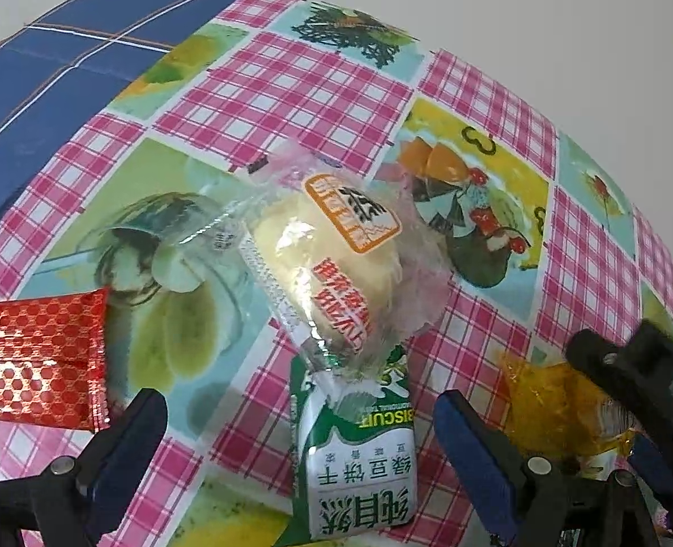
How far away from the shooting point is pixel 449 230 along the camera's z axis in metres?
0.180

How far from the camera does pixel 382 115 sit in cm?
20.1

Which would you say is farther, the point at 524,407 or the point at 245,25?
the point at 245,25

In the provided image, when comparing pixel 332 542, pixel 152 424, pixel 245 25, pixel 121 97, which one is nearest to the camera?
pixel 152 424

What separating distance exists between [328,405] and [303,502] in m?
0.035

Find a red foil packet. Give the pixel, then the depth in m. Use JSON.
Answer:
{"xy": [17, 367], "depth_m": 0.094}

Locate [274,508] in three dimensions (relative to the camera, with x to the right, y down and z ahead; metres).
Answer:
(-0.022, 0.090, 0.110)

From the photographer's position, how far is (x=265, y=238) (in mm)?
109

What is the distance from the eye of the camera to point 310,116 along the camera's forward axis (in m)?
0.189

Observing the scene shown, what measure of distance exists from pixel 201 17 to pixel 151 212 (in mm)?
225

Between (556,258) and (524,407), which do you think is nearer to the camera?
(524,407)

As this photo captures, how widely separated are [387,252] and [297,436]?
0.069 meters

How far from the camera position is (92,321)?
0.377 feet

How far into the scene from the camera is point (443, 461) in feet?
0.441

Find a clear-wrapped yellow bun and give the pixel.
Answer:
[328, 270]

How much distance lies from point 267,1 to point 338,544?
0.364 metres

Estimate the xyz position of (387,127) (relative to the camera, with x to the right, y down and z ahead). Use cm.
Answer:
(3.2, -8.9, 19.8)

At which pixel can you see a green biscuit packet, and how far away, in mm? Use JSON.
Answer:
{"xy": [353, 466], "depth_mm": 102}

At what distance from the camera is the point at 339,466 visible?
0.101m

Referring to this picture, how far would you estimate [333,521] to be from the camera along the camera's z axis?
0.304 ft
